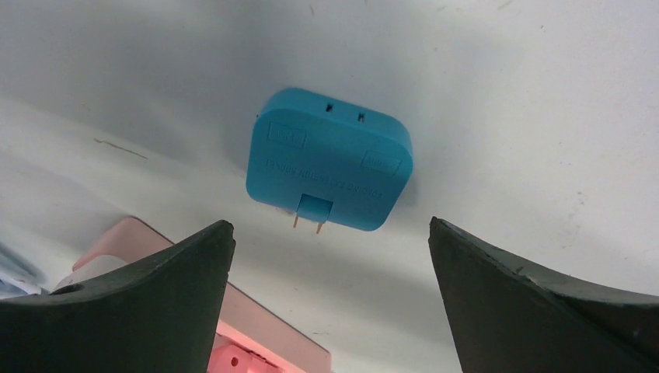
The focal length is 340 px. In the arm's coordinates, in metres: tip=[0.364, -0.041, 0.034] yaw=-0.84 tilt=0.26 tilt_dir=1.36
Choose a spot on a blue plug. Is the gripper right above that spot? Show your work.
Blue plug: at (329, 159)
Where the gripper would land: (333, 215)
Gap right in the image ≈ -0.002 m
Gap up in the image ≈ 0.032 m
Image right, in the arm's axes = (cos(yaw), sin(yaw)) = (cos(-0.84), sin(-0.84)) = (0.667, -0.745)
Image up, in the arm's axes = (-sin(yaw), cos(yaw)) = (0.745, 0.667)
Move = gap right * image right + gap up * image up = -0.002 * (0.667, -0.745) + 0.032 * (0.745, 0.667) = (0.023, 0.023) m
New position = tip + move = (0.364, -0.041) + (0.023, 0.023) = (0.387, -0.018) m
Distance to move = sqrt(0.023^2 + 0.023^2) = 0.033 m
Lined up (within 0.02 m)? 0.033 >= 0.02, so no
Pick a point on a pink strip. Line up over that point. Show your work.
Pink strip: at (256, 341)
Where the gripper would land: (333, 215)
Gap right in the image ≈ -0.052 m
Gap up in the image ≈ -0.119 m
Image right, in the arm's axes = (cos(yaw), sin(yaw)) = (cos(-0.84), sin(-0.84)) = (0.667, -0.745)
Image up, in the arm's axes = (-sin(yaw), cos(yaw)) = (0.745, 0.667)
Move = gap right * image right + gap up * image up = -0.052 * (0.667, -0.745) + (-0.119) * (0.745, 0.667) = (-0.123, -0.041) m
New position = tip + move = (0.364, -0.041) + (-0.123, -0.041) = (0.241, -0.082) m
Distance to move = sqrt((-0.123)^2 + (-0.041)^2) = 0.130 m
Lined up already (within 0.02 m)? 0.130 >= 0.02, so no
